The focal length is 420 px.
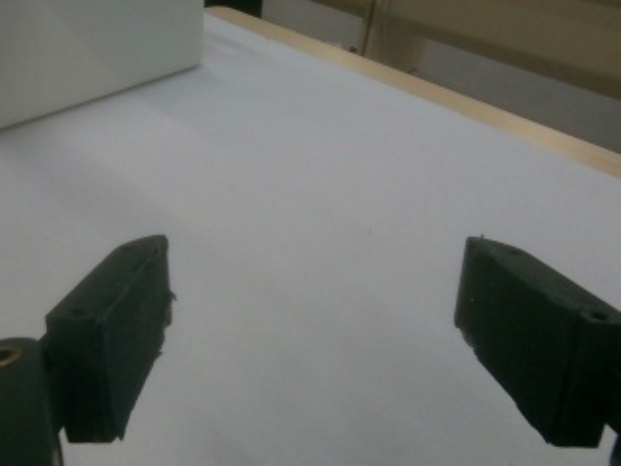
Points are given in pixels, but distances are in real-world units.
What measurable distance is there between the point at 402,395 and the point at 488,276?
0.424 ft

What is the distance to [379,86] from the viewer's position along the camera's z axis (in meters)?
0.447

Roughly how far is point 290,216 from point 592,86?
156.2 cm

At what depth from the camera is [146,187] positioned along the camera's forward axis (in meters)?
0.282

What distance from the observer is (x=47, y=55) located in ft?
0.994

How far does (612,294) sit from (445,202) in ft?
0.365

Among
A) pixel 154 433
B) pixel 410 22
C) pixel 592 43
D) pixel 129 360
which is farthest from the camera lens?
pixel 410 22

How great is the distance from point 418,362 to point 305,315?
60mm

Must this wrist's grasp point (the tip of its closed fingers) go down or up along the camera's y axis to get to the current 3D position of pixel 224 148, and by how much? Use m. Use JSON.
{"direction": "up", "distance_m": 0.073}

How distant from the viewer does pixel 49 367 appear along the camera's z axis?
0.204ft

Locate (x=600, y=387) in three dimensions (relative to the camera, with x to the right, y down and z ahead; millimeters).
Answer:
(46, 25, 71)

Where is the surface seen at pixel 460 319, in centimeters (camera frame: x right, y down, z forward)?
(3.4, 2.0, 10.0)

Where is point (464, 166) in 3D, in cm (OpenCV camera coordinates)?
(12.4, -5.4, 35.2)

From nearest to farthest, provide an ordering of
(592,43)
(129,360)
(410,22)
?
(129,360)
(592,43)
(410,22)

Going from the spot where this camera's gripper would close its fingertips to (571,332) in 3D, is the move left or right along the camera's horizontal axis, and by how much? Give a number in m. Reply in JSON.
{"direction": "right", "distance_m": 0.042}

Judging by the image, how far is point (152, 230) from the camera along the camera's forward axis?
254 millimetres

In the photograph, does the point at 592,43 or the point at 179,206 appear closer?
the point at 179,206

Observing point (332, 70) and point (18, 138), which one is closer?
point (18, 138)

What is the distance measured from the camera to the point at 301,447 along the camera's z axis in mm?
176

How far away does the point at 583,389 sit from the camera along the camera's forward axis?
7.1 centimetres

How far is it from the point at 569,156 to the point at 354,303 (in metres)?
0.313

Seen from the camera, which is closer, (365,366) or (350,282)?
(365,366)

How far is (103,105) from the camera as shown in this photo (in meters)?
0.352

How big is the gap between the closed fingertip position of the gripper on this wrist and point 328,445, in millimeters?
106

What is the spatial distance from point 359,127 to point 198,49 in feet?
0.594

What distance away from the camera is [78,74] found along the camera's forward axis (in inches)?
12.97

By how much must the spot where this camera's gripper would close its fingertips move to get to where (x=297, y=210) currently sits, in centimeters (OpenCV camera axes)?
(-0.8, -2.2, 17.2)
